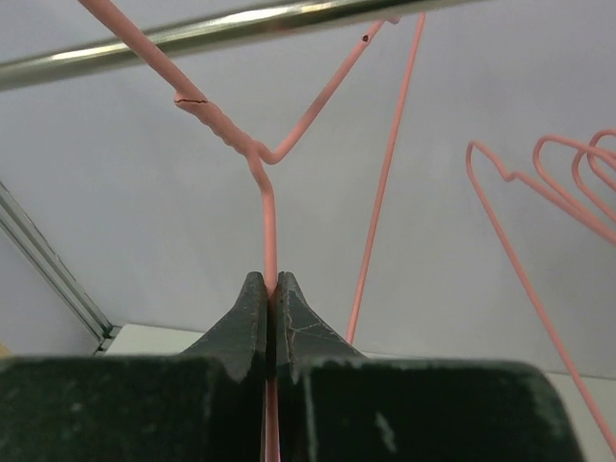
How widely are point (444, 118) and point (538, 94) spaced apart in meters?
0.077

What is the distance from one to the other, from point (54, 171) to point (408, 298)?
53.7 cm

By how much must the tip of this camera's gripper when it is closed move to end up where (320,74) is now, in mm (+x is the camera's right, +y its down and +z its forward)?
(25, -167, 250)

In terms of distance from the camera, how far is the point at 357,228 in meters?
0.514

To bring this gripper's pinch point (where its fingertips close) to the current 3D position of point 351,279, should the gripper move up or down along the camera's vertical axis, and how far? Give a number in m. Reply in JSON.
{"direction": "down", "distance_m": 0.049}

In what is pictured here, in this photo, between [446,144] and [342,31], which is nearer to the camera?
[342,31]

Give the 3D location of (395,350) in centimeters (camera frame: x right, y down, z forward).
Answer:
(13.3, 18.5, 65.1)

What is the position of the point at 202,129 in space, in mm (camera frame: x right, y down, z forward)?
(-122, -117, 472)

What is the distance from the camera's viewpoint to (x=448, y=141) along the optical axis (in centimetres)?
41.5

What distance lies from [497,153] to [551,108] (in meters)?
0.057

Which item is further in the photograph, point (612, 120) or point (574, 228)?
point (574, 228)

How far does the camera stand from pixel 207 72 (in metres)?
0.425

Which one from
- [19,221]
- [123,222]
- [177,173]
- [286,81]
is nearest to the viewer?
[286,81]

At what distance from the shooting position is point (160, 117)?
47.6cm

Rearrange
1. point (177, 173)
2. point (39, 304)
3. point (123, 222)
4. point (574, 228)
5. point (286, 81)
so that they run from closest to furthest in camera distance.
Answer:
point (286, 81) < point (574, 228) < point (177, 173) < point (123, 222) < point (39, 304)

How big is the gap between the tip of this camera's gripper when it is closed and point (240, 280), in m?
0.498

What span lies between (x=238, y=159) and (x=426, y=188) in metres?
0.215

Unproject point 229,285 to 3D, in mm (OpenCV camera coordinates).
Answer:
(-125, 86, 652)

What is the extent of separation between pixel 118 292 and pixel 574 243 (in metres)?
0.707

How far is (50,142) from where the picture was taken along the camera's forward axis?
0.545m

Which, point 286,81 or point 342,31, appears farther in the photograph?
point 286,81

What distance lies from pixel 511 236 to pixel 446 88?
0.186 metres

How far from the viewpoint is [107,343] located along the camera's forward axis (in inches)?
32.18

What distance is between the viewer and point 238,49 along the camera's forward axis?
15.81 inches

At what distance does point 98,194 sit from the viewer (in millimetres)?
592

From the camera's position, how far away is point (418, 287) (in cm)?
55.3

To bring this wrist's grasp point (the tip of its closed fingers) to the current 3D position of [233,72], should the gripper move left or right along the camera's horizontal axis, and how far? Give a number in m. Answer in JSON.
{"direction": "left", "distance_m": 0.063}
